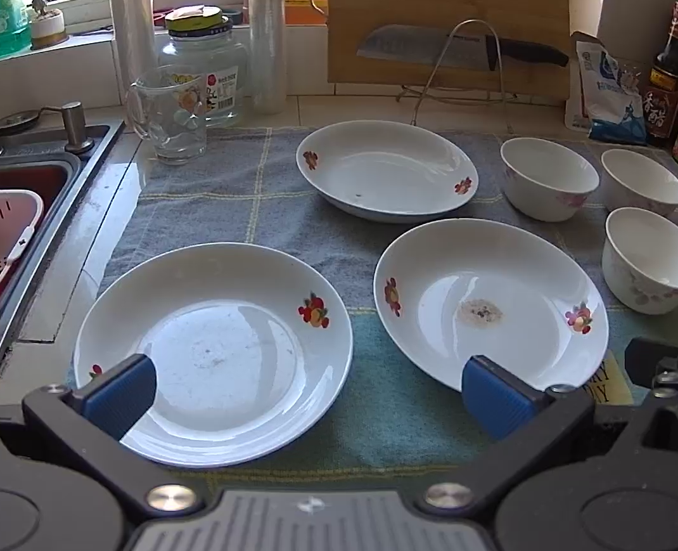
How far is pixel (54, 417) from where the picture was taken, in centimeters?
Its depth is about 7.6 centimeters.
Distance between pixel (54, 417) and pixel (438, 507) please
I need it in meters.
About 0.070 meters, straight-line.
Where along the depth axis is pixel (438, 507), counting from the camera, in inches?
Somewhere near 2.4 inches.
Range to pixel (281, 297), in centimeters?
Around 33.4 centimeters.
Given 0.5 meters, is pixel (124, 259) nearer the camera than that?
Yes.
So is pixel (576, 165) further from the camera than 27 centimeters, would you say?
Yes.
